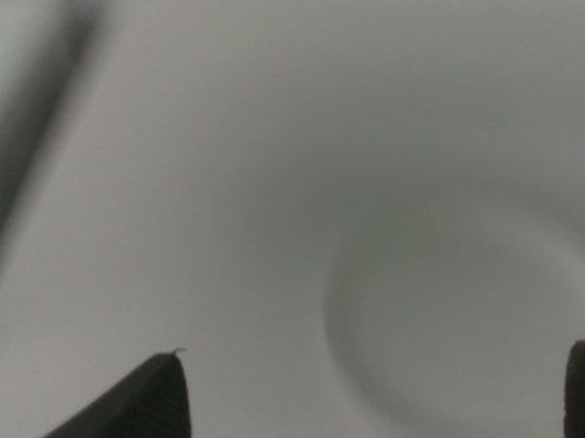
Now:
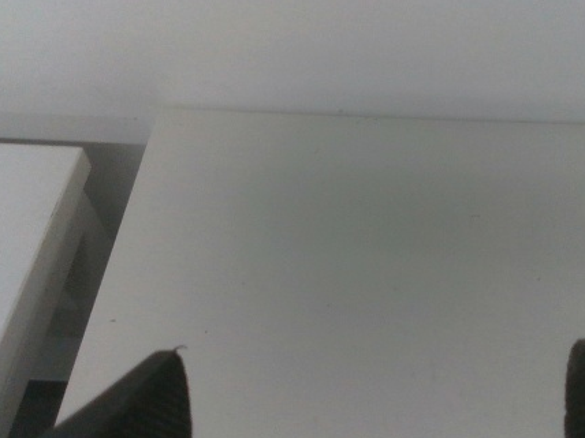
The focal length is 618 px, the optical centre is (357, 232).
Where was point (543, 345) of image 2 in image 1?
[510, 182]
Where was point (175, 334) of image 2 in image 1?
[150, 154]
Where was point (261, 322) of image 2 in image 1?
[236, 149]
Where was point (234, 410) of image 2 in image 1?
[206, 219]
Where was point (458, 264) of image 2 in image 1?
[433, 111]
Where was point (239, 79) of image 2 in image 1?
out of view
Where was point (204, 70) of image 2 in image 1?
out of view
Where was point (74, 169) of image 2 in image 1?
[52, 11]
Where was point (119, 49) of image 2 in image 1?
out of view
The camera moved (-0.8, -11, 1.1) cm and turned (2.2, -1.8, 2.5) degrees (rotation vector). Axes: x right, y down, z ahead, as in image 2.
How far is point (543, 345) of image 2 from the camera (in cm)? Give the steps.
In image 1: (510, 182)
Lens distortion: small
Without the rotation = (510, 182) rotated by (-2.2, 1.8, -2.5) degrees = (529, 198)
Shift in y = 198 - 345 = -147 px
Pixels from centre = 198 - 232 = -34 px
Depth = (focal length * move down - pixels from centre * move ahead) / shift = (618 * (-11) - (-34) * 1.1) / (-147) = (-6798 - (-37.4)) / (-147) = -6760.6 / (-147) = 46.0 cm
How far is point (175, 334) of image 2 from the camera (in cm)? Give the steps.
In image 1: (150, 154)
Lens distortion: small
Without the rotation = (150, 154) rotated by (-2.2, 1.8, -2.5) degrees = (169, 187)
Shift in y = 187 - 334 = -147 px
Pixels from centre = 187 - 232 = -45 px
Depth = (focal length * move down - pixels from centre * move ahead) / shift = (618 * (-11) - (-45) * 1.1) / (-147) = (-6798 - (-49.5)) / (-147) = -6748.5 / (-147) = 45.9 cm
